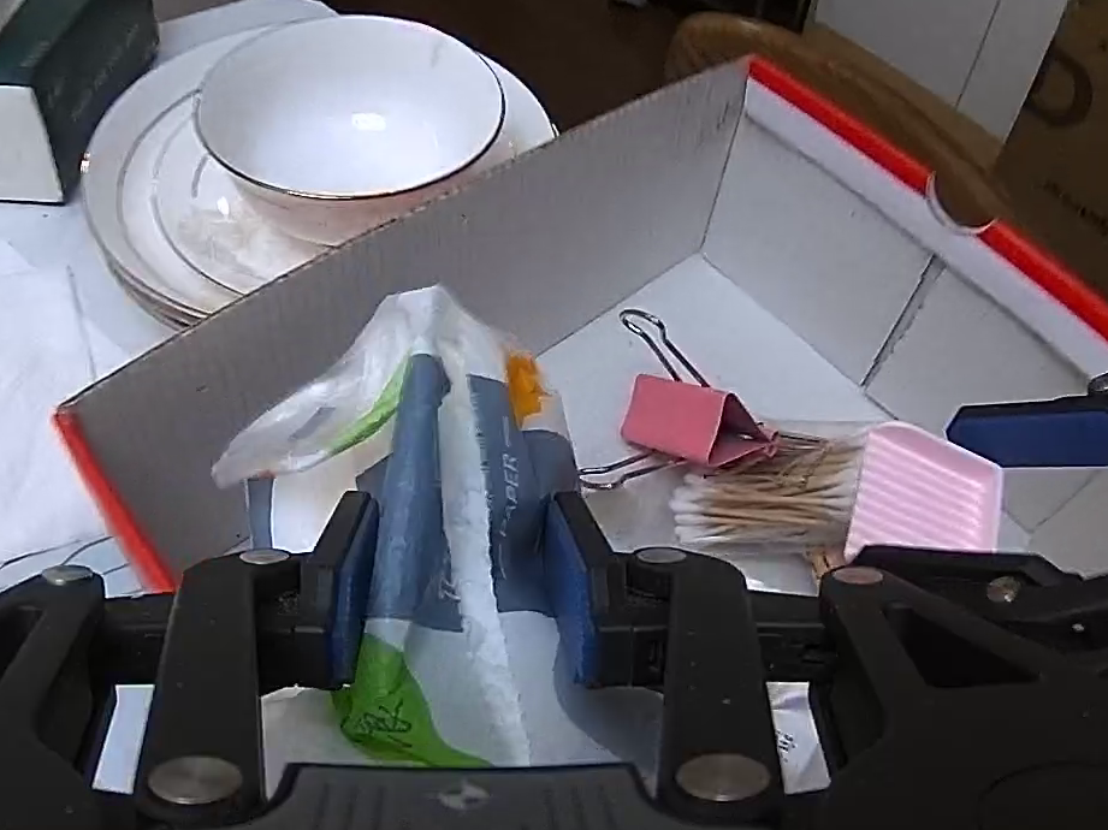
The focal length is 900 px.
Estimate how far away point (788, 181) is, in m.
0.345
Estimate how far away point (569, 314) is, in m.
0.359
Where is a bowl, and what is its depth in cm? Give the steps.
Pixel: (347, 118)
Opposite edges: (233, 175), (471, 49)
Apparent size = √((471 - 233)² + (175 - 49)²) = 269 px
Physical size ≈ 10.9 cm
Depth = focal length × physical size / apparent size = 900 × 10.9 / 269 = 36.5 cm
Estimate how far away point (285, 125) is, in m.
0.355
